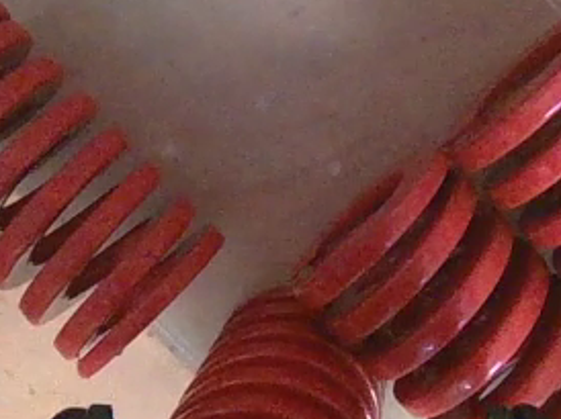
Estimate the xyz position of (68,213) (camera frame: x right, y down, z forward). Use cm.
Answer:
(-3.1, 0.1, 11.9)

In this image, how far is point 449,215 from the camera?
102mm

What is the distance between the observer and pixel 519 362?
10.5 cm

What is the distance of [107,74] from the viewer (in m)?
0.14

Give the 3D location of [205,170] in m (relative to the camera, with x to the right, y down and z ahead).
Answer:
(-0.013, -0.007, 0.137)

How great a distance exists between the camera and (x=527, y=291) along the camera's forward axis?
0.341 feet

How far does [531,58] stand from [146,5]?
0.205ft

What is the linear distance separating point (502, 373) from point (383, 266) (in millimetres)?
21

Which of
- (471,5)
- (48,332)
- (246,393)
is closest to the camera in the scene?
(246,393)

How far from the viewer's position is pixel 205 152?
0.14 meters

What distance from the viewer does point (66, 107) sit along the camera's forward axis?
0.11 m

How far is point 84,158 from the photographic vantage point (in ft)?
0.37

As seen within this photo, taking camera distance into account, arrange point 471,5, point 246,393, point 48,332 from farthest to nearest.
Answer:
point 48,332
point 471,5
point 246,393

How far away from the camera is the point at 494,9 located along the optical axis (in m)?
0.12

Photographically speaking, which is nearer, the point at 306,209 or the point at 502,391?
the point at 502,391

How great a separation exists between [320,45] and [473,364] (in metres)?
0.06

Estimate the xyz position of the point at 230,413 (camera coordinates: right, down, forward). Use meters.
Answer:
(-0.006, 0.024, 0.097)

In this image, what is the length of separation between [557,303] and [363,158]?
0.133ft

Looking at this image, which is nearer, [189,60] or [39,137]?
[39,137]

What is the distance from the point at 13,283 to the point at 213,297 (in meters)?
0.04

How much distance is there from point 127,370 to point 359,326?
0.06 m

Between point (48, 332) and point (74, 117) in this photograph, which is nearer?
point (74, 117)

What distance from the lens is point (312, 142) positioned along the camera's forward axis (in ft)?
0.44
